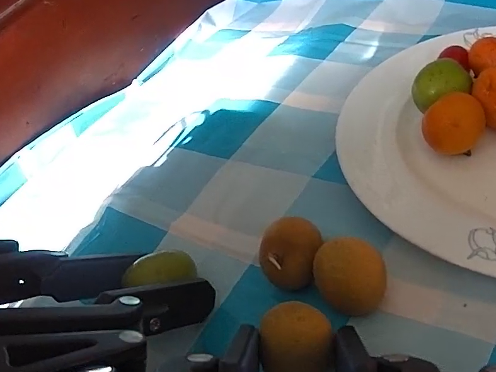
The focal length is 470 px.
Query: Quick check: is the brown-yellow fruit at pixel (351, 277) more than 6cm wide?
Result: nope
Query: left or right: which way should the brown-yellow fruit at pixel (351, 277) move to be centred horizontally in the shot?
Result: left
